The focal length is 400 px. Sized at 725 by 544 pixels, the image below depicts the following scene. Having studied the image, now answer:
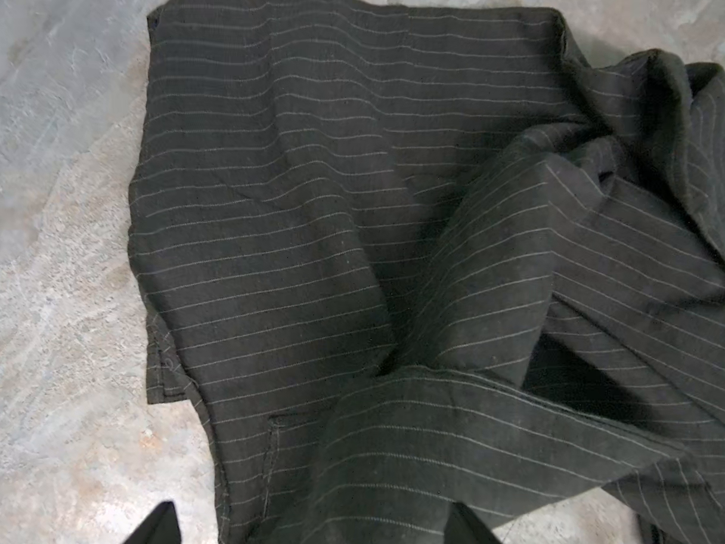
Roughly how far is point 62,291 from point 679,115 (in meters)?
0.39

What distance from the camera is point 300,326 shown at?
0.25 meters

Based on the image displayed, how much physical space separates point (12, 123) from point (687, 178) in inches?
16.37

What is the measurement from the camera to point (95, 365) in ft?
0.73

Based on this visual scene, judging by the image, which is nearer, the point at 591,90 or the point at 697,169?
the point at 697,169

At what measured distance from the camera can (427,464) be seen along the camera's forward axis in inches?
6.69

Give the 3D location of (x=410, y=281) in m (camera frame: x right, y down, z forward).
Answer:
(0.030, 0.007, 0.276)

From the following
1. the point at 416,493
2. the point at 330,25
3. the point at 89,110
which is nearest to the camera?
the point at 416,493

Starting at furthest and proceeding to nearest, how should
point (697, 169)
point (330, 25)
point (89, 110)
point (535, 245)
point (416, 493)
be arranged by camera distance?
point (330, 25), point (697, 169), point (89, 110), point (535, 245), point (416, 493)

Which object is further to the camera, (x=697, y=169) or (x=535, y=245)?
(x=697, y=169)

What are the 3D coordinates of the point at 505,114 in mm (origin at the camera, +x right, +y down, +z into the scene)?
(105, -111, 326)

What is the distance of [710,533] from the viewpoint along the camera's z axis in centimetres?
25.1

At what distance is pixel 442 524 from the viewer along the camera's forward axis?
163mm

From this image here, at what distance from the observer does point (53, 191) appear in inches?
9.09

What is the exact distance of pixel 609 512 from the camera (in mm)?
302

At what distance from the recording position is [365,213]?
27.8cm

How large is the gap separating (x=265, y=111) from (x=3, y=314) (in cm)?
20.3

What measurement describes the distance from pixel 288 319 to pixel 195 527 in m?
0.13

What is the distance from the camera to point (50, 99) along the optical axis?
23.8 cm

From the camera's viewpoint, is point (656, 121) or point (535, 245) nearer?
point (535, 245)

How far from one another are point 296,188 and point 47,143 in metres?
0.16

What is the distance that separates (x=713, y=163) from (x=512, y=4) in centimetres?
17.8

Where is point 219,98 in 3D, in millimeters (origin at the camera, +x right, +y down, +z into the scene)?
(-99, -110, 267)
